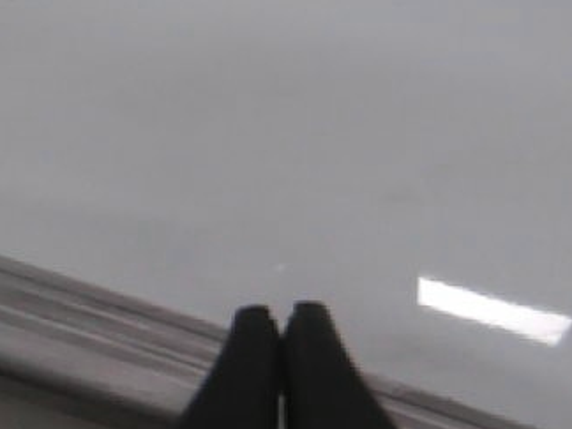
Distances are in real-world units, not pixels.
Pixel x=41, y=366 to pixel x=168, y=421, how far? 2.7 centimetres
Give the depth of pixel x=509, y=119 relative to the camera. 16.8 centimetres
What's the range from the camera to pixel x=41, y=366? 17.3 centimetres
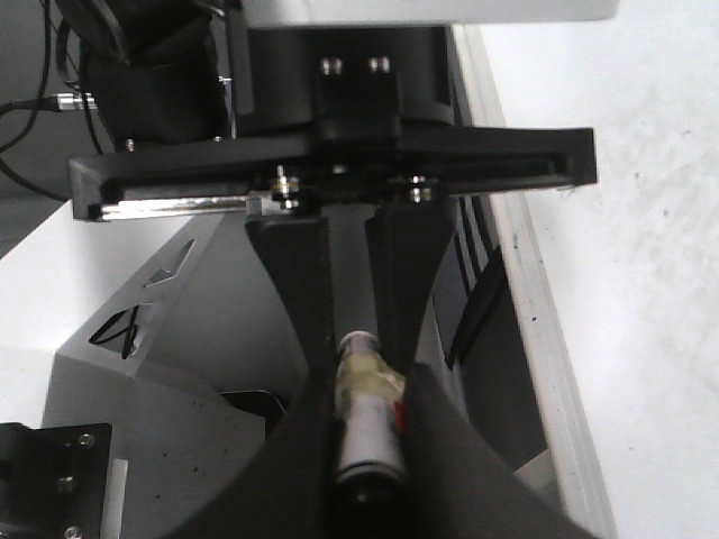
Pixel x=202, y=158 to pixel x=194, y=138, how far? 30.4 centimetres
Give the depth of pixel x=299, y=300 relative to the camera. 15.5 centimetres
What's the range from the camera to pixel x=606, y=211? 27.2 centimetres
